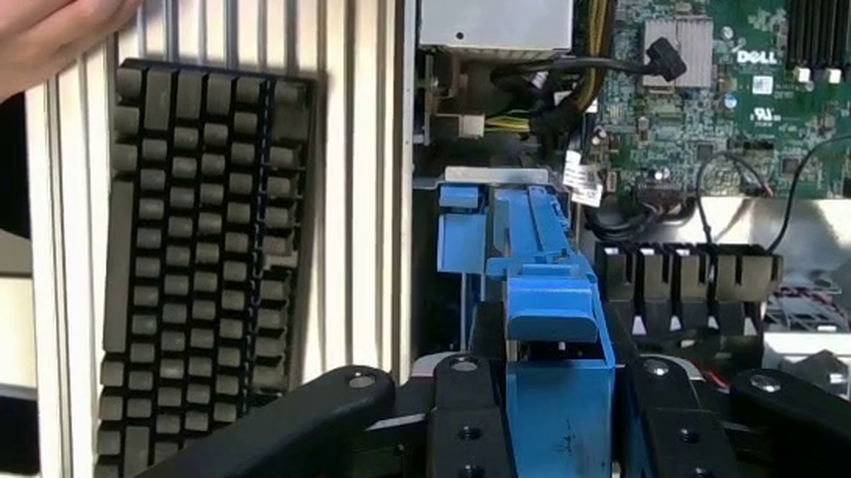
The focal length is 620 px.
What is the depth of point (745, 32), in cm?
40.5
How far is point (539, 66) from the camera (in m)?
0.322
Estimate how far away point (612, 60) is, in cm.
32.0
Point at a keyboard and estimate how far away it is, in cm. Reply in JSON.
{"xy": [195, 239], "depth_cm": 39.6}
